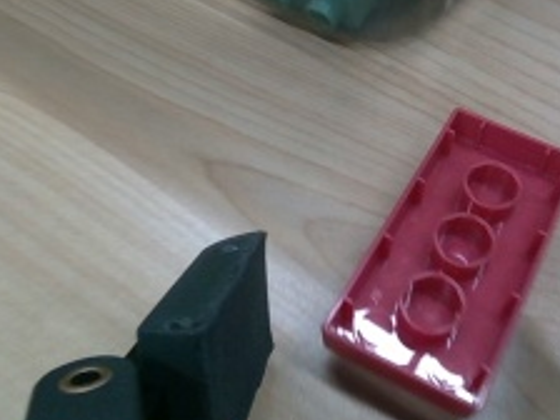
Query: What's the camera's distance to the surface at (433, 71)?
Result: about 0.151 m
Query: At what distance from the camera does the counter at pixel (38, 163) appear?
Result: about 0.146 m
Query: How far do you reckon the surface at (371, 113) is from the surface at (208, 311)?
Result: about 0.090 m
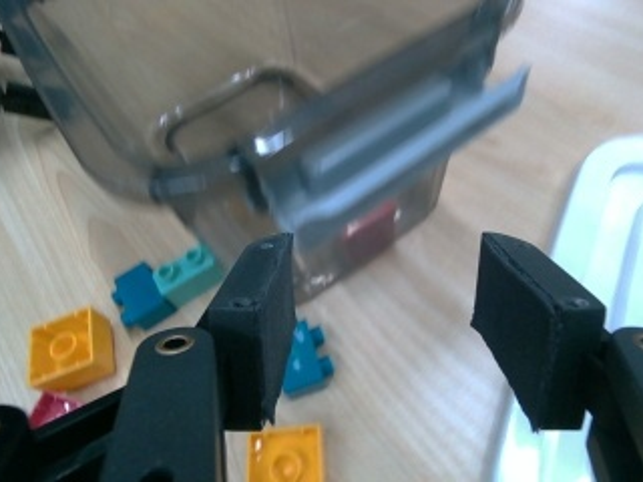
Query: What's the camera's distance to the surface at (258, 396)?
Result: about 0.074 m
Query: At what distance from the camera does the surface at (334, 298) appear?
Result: about 0.233 m
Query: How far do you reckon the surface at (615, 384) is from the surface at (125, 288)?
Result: about 0.231 m
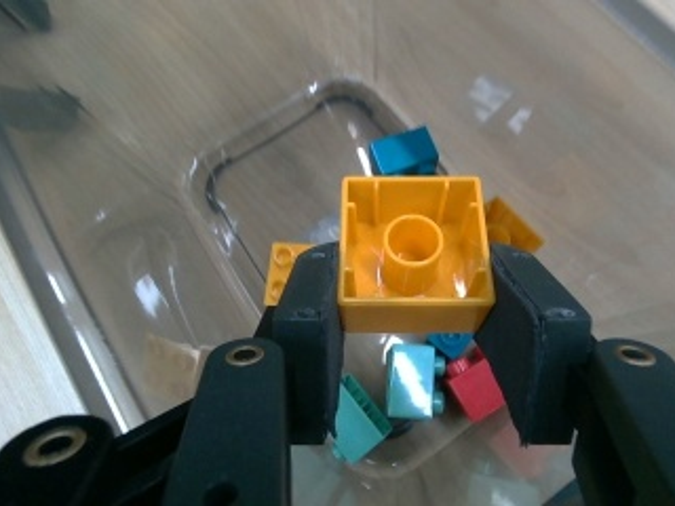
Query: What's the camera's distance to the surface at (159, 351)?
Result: about 0.235 m
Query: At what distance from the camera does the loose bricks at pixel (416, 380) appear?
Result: about 0.195 m
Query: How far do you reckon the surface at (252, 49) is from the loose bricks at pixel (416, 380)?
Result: about 0.218 m
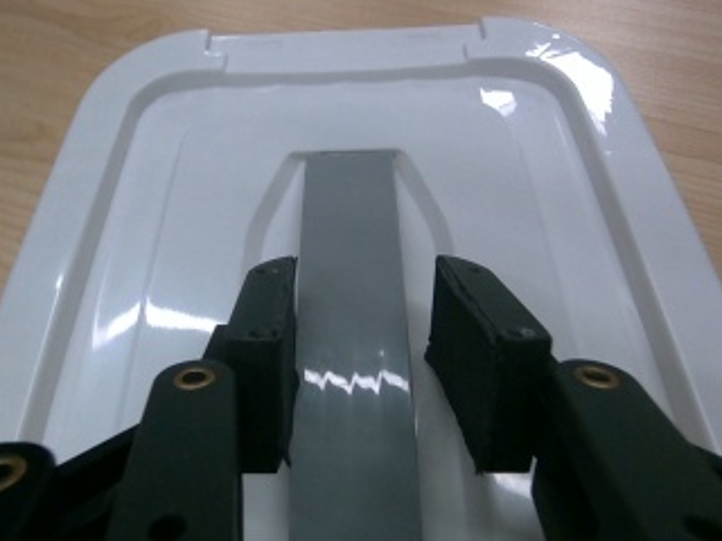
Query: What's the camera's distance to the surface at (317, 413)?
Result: about 0.085 m
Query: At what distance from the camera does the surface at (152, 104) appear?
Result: about 0.154 m
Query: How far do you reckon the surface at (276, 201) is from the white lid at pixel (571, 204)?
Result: about 0.080 m
